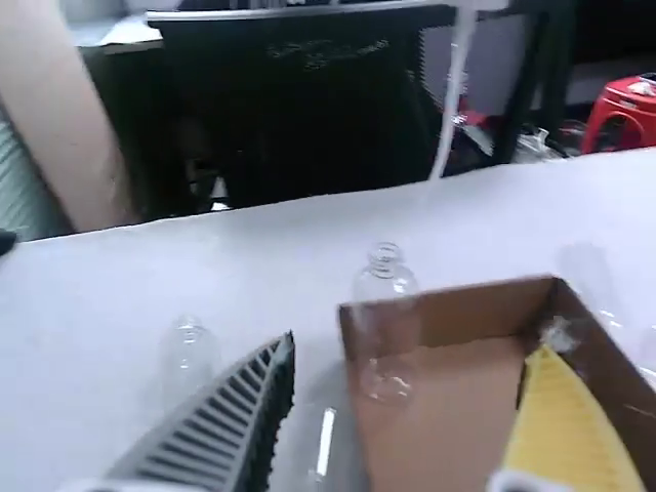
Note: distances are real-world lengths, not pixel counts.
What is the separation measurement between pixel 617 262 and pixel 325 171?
0.375 m

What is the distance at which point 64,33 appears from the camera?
1.137 m

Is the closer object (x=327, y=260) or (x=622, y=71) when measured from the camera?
(x=327, y=260)

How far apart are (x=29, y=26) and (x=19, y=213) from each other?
42.0 cm

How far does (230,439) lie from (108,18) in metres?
1.818

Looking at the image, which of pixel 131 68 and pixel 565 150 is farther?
pixel 565 150

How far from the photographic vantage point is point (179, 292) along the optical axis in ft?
1.360

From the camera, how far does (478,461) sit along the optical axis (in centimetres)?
27.2

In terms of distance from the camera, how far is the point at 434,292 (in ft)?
1.010

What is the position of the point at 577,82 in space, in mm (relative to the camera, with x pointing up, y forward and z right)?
(695, 1967, 1050)

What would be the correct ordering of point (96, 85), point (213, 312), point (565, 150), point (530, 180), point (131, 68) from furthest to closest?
point (565, 150)
point (131, 68)
point (96, 85)
point (530, 180)
point (213, 312)

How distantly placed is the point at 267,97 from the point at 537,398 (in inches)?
20.18

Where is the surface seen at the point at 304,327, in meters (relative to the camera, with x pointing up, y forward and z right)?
(-0.064, 0.369, -0.020)

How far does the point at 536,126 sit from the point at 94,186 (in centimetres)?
182.4

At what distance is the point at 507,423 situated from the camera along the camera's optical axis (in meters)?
0.289

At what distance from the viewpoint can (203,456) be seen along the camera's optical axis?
0.084 metres

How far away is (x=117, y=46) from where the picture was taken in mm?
1380

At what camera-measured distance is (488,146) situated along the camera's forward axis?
67.5cm

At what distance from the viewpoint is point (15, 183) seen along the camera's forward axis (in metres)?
0.875

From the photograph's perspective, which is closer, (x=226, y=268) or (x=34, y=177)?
(x=226, y=268)

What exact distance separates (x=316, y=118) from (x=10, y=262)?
1.222ft

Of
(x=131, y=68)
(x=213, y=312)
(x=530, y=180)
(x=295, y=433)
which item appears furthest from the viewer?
(x=131, y=68)

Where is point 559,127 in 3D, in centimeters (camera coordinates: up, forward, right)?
(52.4, 204.4, 100.9)
